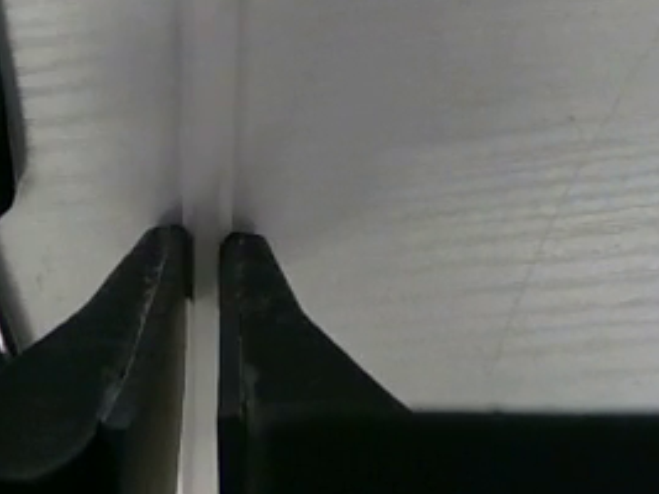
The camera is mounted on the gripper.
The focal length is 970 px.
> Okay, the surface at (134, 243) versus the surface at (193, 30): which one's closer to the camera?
the surface at (193, 30)
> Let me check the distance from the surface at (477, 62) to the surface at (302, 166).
29 millimetres
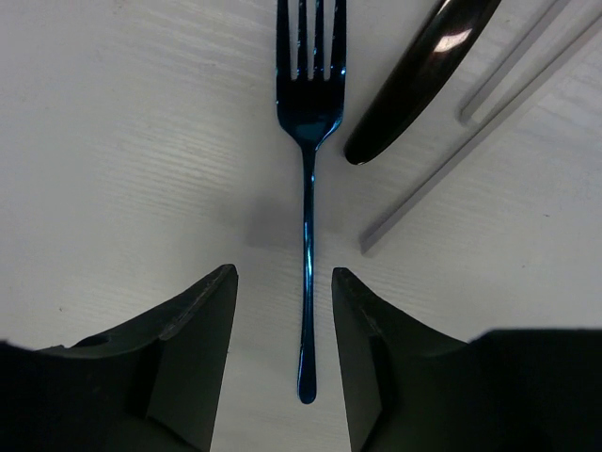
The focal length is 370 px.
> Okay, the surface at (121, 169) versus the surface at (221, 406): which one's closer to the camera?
the surface at (121, 169)
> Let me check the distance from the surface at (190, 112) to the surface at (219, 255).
63 millimetres
